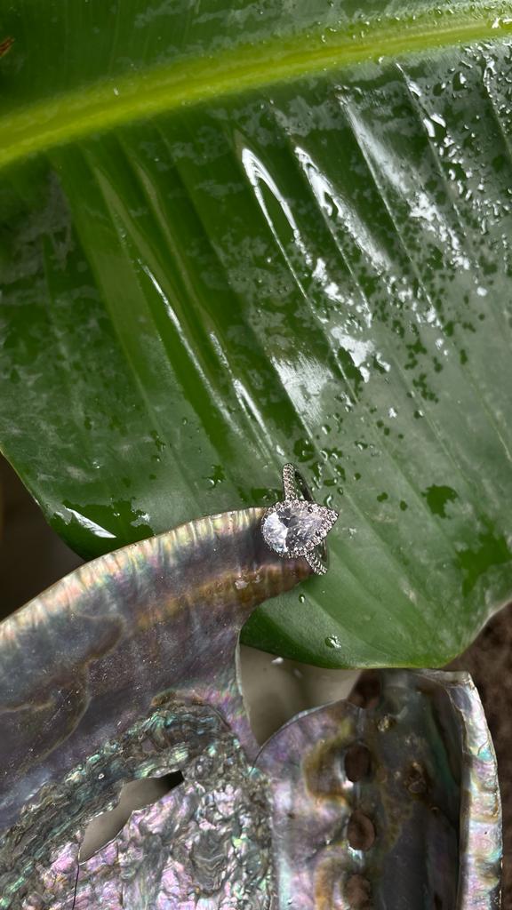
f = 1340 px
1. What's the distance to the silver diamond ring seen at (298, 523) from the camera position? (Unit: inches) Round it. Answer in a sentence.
The camera is 9in from the silver diamond ring seen at (298, 523).
